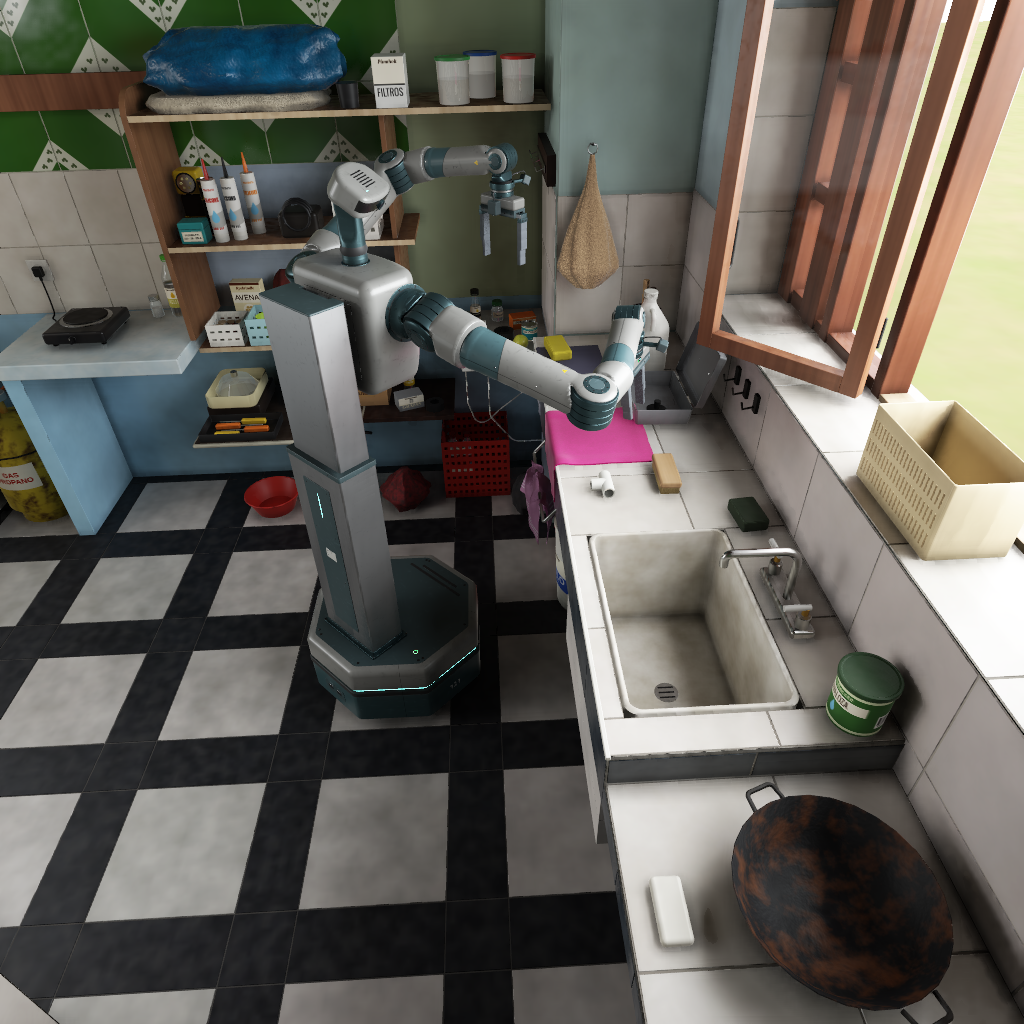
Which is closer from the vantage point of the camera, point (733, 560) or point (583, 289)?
point (733, 560)

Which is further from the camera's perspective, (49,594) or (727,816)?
(49,594)

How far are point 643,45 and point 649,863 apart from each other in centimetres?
213.8

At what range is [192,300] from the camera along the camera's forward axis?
2703mm

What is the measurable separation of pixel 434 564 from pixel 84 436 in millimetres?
1743

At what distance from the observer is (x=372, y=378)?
173.4 cm

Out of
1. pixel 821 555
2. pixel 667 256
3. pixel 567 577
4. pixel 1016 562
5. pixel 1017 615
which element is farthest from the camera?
pixel 667 256

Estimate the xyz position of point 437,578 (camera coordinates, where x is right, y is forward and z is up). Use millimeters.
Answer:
(-261, 2490, -233)

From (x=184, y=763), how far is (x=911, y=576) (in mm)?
2095

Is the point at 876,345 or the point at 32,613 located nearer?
the point at 876,345

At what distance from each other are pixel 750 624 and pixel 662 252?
145.2 cm

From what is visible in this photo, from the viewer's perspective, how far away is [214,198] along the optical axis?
2.451 metres

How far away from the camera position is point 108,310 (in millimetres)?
2813

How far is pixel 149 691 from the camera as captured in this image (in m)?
2.448

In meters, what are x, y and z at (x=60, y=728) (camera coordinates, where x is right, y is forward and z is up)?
(-1.483, 2.335, -0.711)

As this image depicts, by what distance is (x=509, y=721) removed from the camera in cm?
232.3

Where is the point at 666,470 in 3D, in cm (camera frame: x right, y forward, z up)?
(39.7, 182.9, 10.7)

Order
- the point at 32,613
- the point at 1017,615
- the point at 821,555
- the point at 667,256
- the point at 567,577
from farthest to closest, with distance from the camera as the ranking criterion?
the point at 32,613 → the point at 667,256 → the point at 567,577 → the point at 821,555 → the point at 1017,615

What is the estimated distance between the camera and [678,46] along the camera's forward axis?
2072mm

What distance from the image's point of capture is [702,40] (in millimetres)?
2066

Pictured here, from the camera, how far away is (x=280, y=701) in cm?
240.4

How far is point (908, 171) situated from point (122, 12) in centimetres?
250.4

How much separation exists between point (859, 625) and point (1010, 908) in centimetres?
50.8
